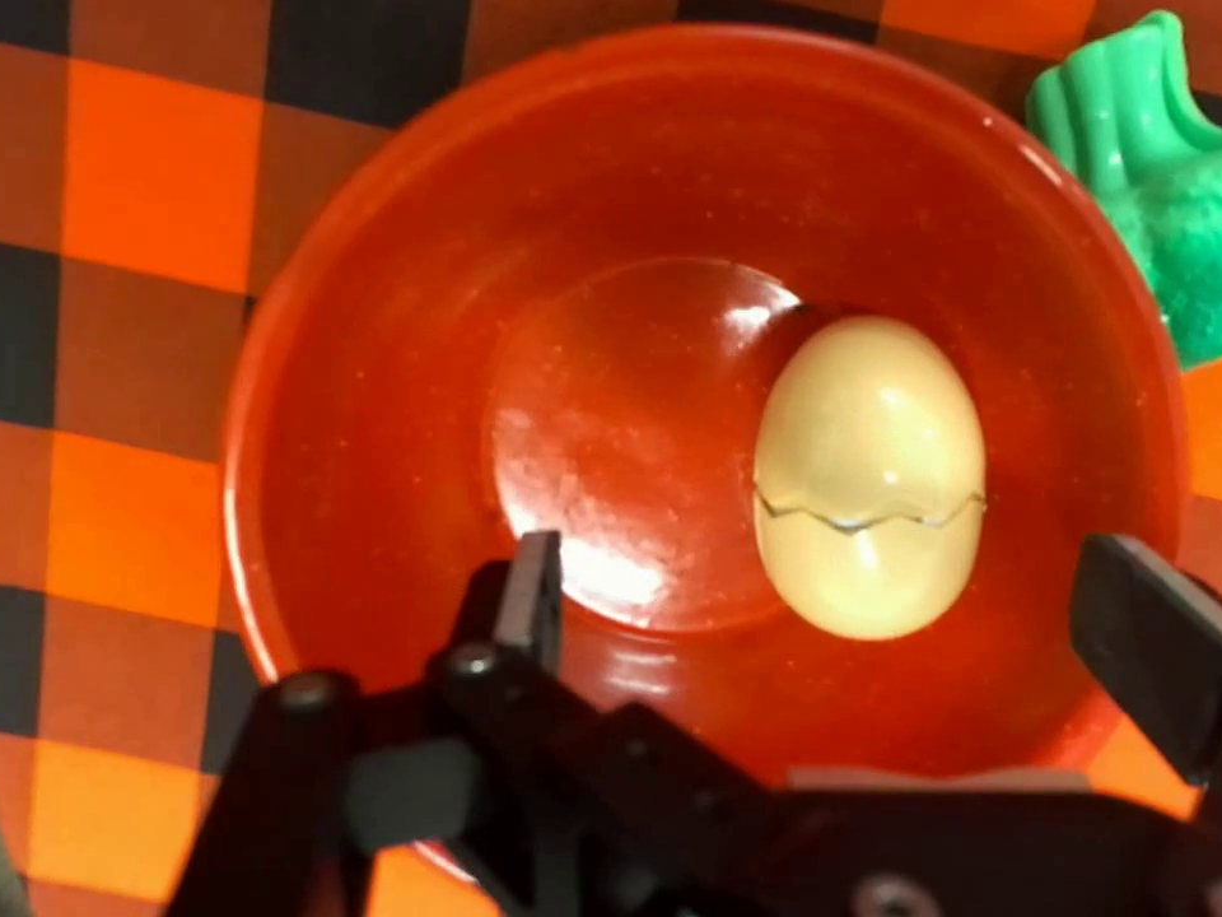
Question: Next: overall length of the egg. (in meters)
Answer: 0.062 meters.

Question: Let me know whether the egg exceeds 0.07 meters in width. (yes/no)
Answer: No.

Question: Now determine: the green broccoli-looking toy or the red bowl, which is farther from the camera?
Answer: The red bowl.

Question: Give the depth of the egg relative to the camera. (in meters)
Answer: 0.170 meters.

